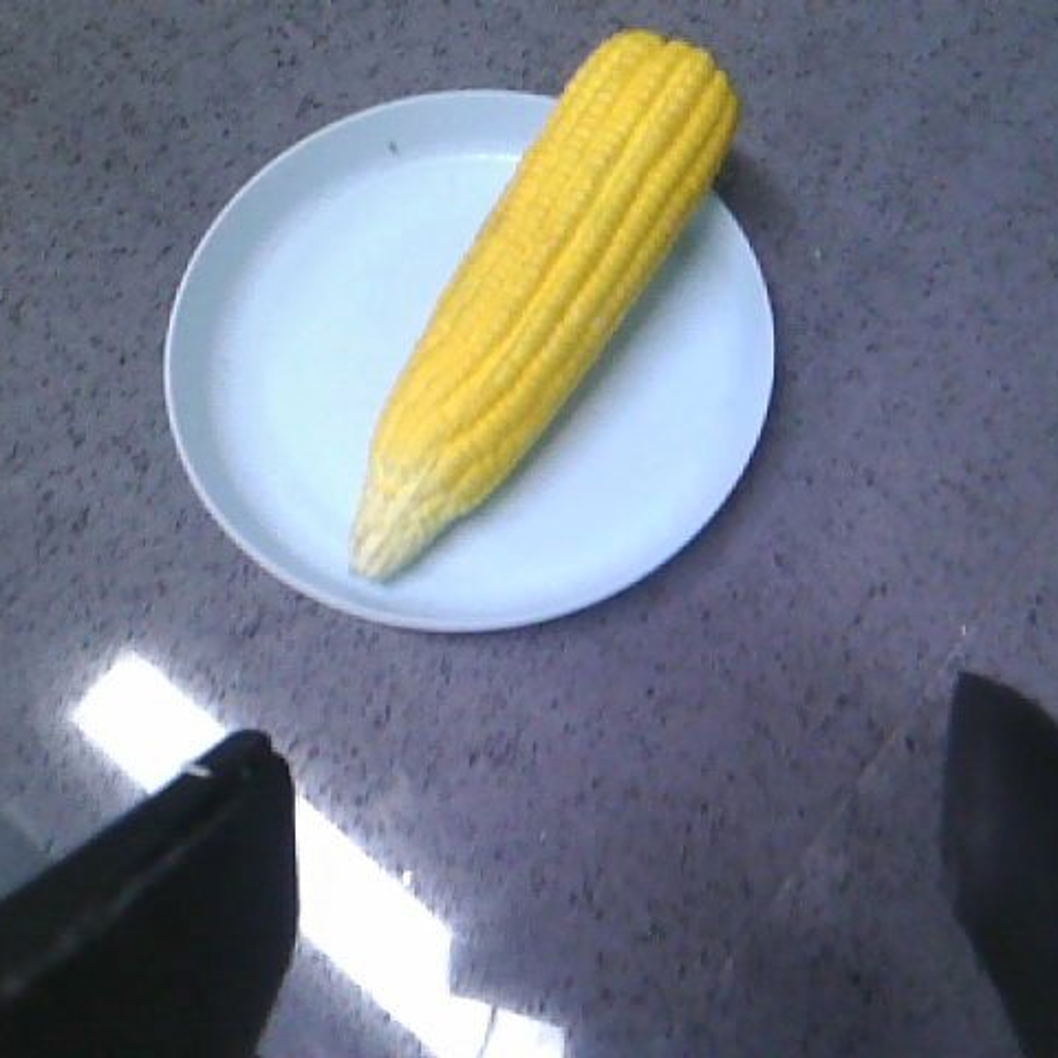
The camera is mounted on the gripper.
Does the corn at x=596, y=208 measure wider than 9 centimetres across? Nope.
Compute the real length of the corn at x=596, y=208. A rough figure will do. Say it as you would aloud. Eighteen centimetres.
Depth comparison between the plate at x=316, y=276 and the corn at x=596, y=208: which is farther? The plate.
